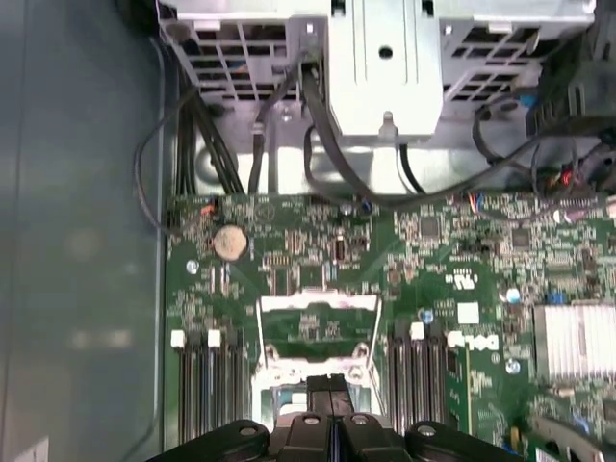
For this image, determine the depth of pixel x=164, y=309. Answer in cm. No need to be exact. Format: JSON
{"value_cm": 23}
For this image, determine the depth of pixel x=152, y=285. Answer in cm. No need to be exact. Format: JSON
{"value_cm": 22}
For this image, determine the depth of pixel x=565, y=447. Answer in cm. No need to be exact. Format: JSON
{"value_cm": 18}
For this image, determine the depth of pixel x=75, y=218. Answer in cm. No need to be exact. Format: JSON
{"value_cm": 15}
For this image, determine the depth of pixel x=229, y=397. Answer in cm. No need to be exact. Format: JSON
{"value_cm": 22}
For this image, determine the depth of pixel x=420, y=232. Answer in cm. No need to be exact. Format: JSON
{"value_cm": 24}
